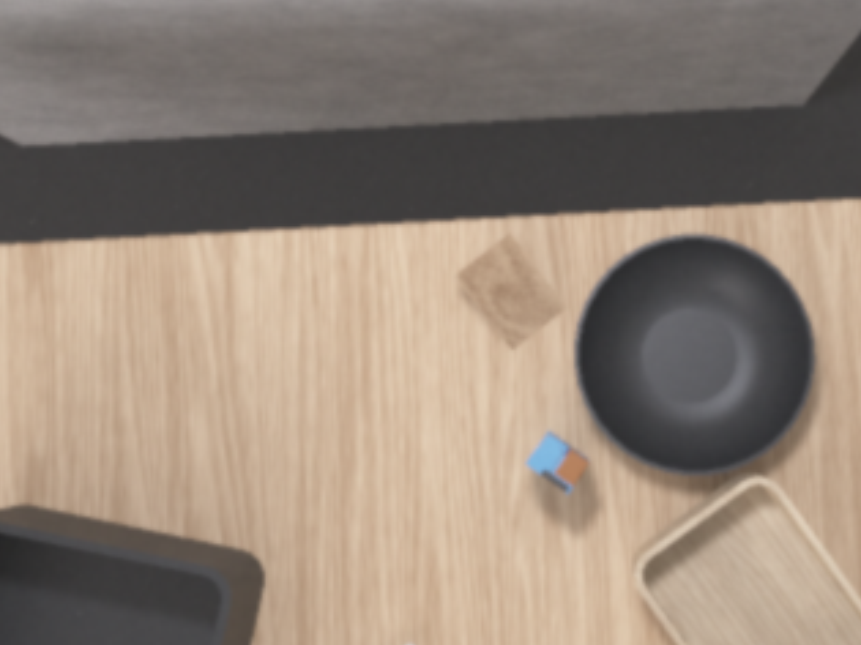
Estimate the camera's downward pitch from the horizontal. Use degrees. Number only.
84

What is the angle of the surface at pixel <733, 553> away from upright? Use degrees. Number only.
90

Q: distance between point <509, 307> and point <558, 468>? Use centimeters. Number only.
13.5

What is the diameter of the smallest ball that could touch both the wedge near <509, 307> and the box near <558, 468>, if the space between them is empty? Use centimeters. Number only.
6.0

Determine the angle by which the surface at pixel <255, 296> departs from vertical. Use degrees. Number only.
90

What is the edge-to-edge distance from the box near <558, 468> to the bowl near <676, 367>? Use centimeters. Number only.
1.9

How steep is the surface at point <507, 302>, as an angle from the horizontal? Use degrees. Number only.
36

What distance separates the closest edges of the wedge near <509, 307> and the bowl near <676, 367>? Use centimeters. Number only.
3.2

